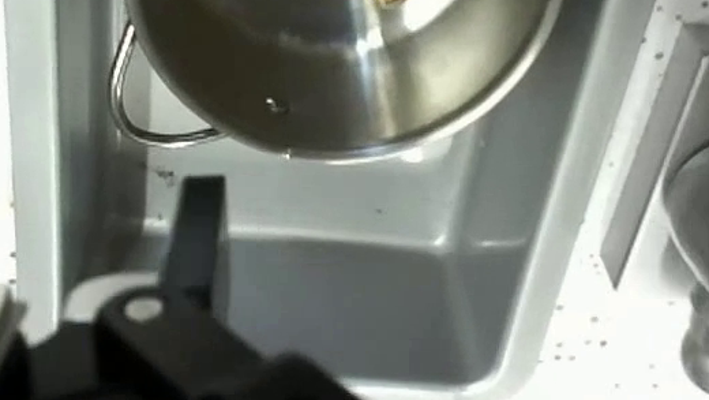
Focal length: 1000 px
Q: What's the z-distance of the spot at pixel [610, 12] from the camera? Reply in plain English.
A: That's 27.7cm.
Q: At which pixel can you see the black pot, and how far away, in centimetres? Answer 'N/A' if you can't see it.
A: N/A
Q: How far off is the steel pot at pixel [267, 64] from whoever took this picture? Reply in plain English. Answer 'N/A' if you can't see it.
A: The depth is 30.6cm.
